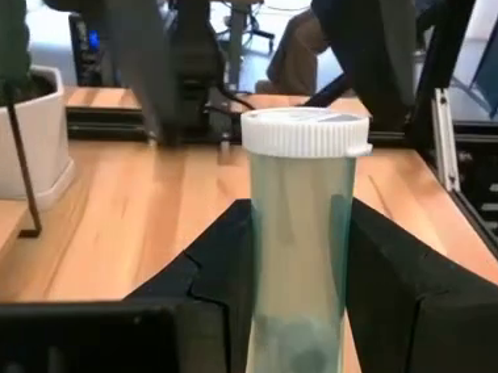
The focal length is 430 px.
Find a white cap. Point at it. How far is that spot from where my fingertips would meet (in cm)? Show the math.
Where the fingertips would meet: pixel (290, 219), depth ~ 11.0 cm
White cap: pixel (294, 133), depth ~ 8.9 cm
Forward = object depth - fingertip depth = 8.9 - 11.0 = -2.1 cm
Right of the fingertips ~ -0.1 cm
Down from the fingertips ~ -2.1 cm
Total distance = sqrt(forward**2 + right**2 + down**2) = sqrt((-2.1)**2 + (-0.1)**2 + (-2.1)**2) = 3.0 cm
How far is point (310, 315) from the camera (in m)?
0.10
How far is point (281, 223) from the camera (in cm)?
9.4
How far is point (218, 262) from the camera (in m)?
0.07
